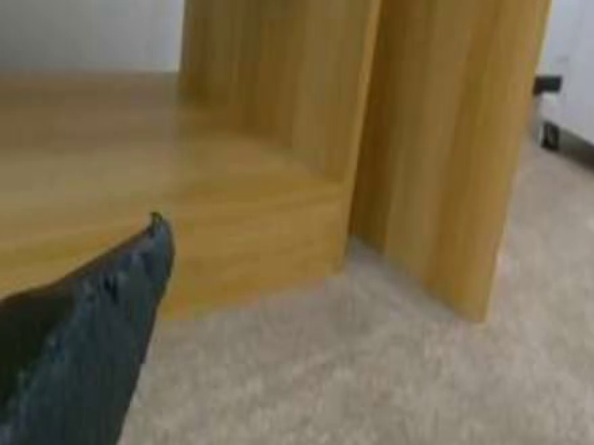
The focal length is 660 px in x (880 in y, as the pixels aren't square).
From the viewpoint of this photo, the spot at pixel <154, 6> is 111.2 centimeters away.
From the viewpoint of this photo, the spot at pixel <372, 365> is 67.0 centimeters away.
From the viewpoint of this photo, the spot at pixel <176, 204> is 66.5 centimeters away.
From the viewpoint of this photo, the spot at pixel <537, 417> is 64.1 centimeters away.
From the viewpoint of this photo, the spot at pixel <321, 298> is 76.3 centimeters away.
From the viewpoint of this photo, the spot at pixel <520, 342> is 75.2 centimeters away.
